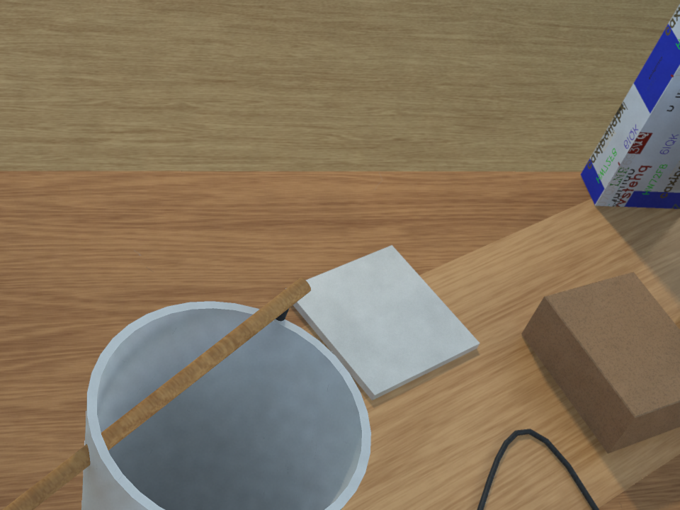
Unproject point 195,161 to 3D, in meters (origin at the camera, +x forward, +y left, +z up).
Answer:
(2.289, 0.251, 0.161)

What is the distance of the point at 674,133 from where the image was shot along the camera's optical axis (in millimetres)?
1027

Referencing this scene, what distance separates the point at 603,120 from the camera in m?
2.721

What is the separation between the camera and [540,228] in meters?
1.036

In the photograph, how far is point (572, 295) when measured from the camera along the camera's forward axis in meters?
0.929

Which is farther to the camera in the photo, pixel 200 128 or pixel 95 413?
pixel 200 128

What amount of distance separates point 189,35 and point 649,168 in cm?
159.7

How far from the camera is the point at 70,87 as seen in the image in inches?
91.53

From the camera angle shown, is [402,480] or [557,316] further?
[557,316]

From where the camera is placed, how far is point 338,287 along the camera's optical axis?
36.30 inches

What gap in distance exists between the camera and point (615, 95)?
2794mm

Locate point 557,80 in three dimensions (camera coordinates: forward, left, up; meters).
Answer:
(2.770, -0.456, 0.366)

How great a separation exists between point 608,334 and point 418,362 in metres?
0.134

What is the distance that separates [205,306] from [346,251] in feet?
1.725

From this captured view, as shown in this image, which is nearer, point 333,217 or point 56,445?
point 56,445

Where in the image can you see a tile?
(383,321)

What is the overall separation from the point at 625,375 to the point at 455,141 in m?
1.670

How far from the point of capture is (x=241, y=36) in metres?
2.563
